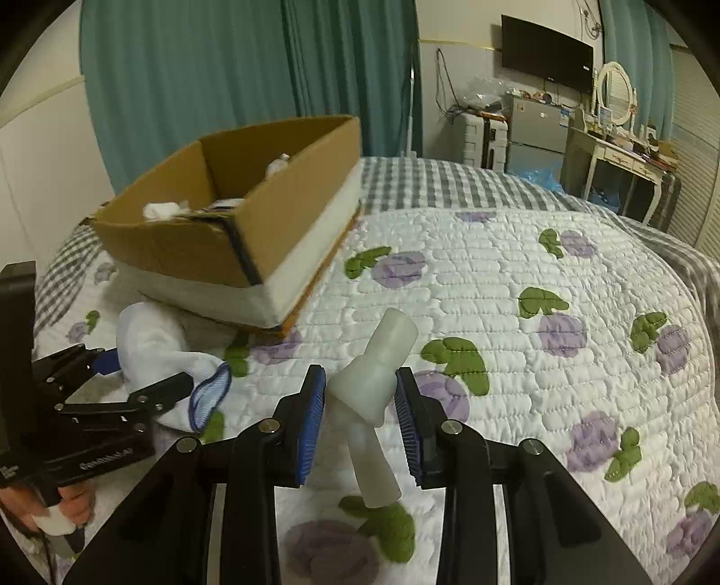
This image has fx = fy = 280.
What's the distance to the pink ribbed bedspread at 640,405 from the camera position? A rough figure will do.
I can't spot any pink ribbed bedspread.

At which pixel can you see a quilted cloth bedspread, and how far away, in cm?
518,279, 20 centimetres

At what distance from the camera does the spot at 333,455 appear? A rough figure will do.
~14 centimetres

Compute the depth of the spot at 237,83 in camera coordinates. A rough figure will do.
~102 centimetres

At which pixel can you see a matt translucent plastic tube, and how far away, in cm?
376,392, 12 centimetres

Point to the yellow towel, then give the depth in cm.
I can't see the yellow towel here.

